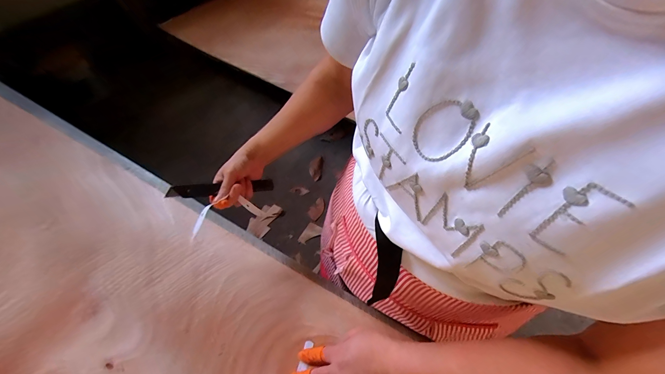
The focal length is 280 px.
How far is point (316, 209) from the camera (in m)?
1.467
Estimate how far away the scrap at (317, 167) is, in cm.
158.7
